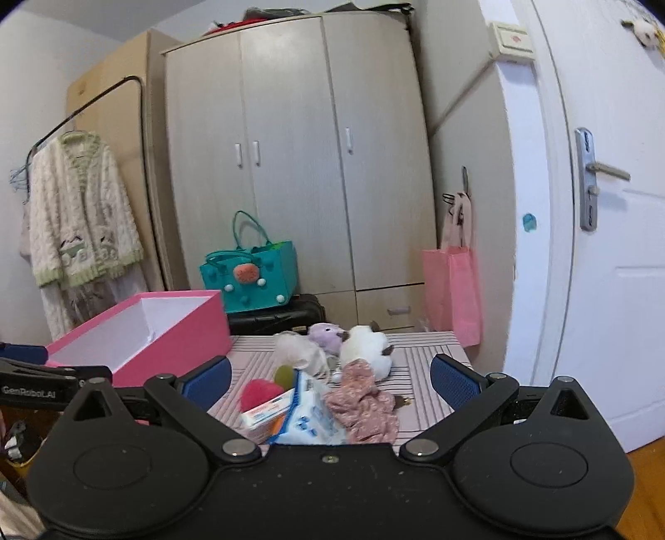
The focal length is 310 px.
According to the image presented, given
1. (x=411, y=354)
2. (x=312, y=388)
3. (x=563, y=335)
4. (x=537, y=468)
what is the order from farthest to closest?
(x=563, y=335) > (x=411, y=354) > (x=312, y=388) > (x=537, y=468)

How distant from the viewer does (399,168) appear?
3.656 ft

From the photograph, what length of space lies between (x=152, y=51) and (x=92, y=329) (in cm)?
151.7

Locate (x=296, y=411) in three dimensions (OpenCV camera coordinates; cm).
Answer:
(-3.3, 12.0, 28.5)

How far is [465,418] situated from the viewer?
0.065 metres

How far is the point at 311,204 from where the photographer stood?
1157 mm

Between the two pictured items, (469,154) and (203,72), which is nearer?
(469,154)

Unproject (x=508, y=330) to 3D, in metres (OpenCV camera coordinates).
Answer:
(0.396, 0.092, 0.602)

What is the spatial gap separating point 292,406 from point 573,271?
63.2 centimetres

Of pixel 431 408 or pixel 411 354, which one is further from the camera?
pixel 411 354

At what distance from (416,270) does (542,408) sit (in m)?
1.212

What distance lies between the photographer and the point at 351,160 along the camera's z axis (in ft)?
3.632

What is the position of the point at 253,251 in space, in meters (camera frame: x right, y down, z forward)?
(-0.275, -0.137, 1.098)

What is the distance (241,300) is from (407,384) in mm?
795

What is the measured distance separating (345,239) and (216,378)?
3.654 ft

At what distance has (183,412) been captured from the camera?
0.212 ft

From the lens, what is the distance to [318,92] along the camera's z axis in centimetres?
102.4

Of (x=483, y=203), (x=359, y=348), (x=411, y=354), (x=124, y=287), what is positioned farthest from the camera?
(x=124, y=287)

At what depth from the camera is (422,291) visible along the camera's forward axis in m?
1.258

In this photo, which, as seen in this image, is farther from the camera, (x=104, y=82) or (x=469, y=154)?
(x=104, y=82)

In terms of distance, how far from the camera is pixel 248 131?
3.514ft

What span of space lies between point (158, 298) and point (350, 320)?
0.873 meters

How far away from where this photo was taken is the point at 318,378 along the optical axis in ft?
1.414
